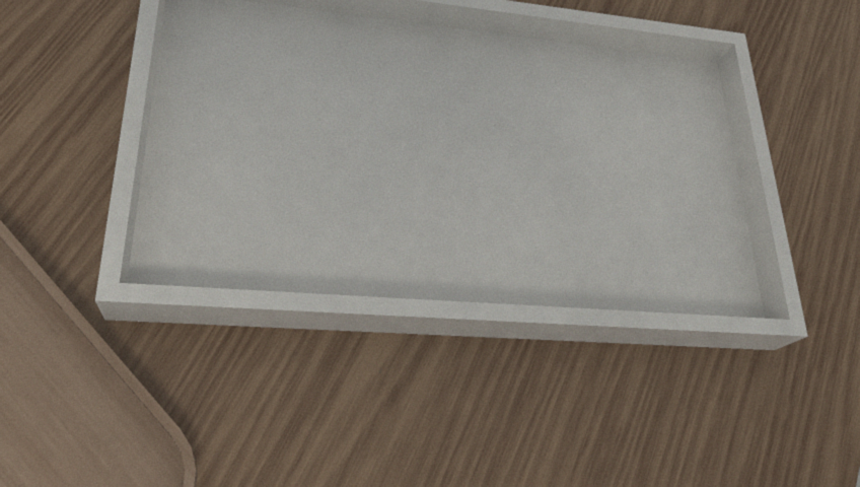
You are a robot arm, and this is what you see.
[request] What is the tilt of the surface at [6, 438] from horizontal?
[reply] around 0°
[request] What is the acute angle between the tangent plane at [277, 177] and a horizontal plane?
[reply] around 0°
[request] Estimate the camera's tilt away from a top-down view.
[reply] around 26°
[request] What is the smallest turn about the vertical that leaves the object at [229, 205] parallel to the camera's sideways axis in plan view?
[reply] around 1°
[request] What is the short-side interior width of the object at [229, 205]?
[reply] around 18 centimeters
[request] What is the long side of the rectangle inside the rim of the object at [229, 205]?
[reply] around 33 centimeters
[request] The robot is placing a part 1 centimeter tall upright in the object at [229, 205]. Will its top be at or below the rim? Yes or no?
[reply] yes
